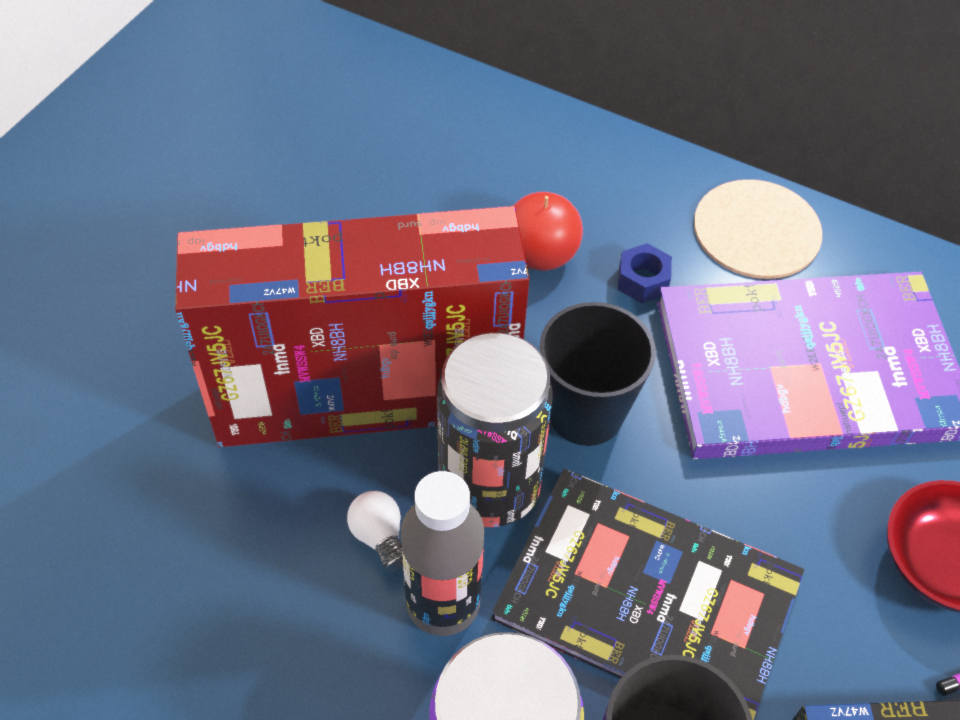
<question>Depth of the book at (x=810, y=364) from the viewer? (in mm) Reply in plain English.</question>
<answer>Somewhere near 848 mm.</answer>
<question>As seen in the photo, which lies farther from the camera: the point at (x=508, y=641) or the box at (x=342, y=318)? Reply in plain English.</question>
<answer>I think the box at (x=342, y=318).</answer>
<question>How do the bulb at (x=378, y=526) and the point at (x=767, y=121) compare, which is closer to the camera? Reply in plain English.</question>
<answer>I'd say the bulb at (x=378, y=526).</answer>
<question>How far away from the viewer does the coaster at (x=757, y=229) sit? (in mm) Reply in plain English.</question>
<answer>941 mm.</answer>
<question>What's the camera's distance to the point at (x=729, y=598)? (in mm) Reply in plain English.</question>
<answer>It's roughly 750 mm from the lens.</answer>
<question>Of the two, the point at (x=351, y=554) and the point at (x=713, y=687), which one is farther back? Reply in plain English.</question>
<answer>Looks like the point at (x=351, y=554).</answer>
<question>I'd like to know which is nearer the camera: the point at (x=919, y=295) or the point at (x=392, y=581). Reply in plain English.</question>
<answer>The point at (x=392, y=581).</answer>
